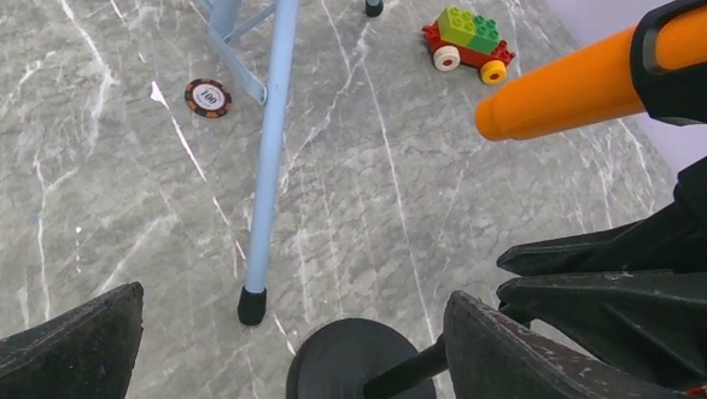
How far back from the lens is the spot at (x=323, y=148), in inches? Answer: It's 18.6 inches away.
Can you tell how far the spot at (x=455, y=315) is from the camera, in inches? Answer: It's about 5.4 inches away.
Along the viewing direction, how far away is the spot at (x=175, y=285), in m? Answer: Close to 0.352 metres.
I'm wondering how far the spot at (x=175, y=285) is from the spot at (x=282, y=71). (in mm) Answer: Around 164 millimetres, point to point.
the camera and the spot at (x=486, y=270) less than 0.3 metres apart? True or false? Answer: False
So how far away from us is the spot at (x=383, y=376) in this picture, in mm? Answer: It's roughly 334 millimetres from the lens.
